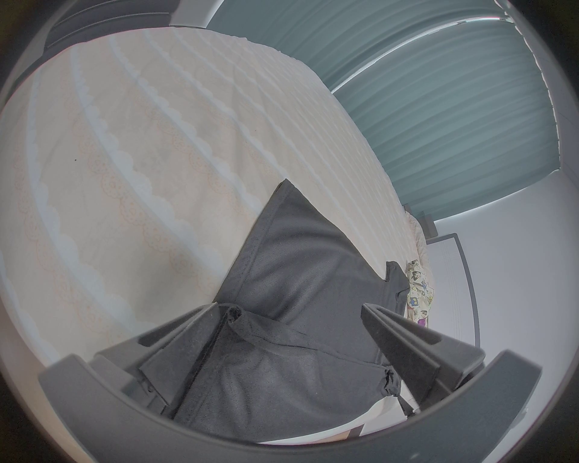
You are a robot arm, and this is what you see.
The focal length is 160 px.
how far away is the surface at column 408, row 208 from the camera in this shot 1525 millimetres
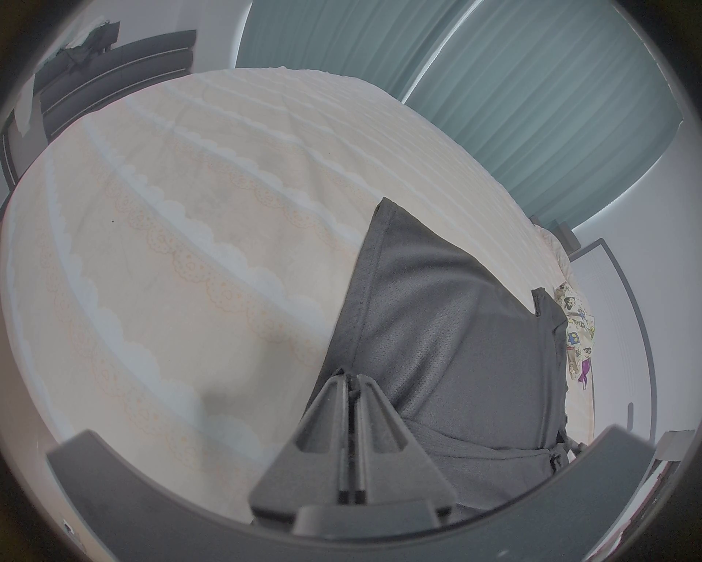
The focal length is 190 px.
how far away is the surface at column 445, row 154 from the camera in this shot 493 millimetres
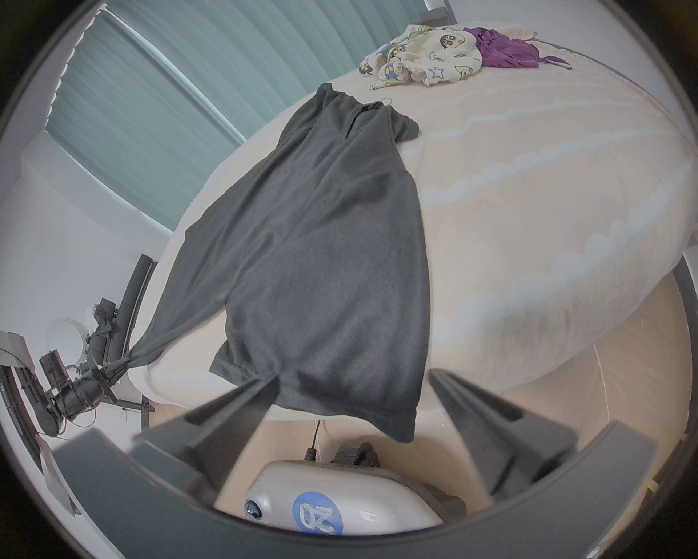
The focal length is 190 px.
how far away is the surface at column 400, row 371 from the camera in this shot 83 millimetres
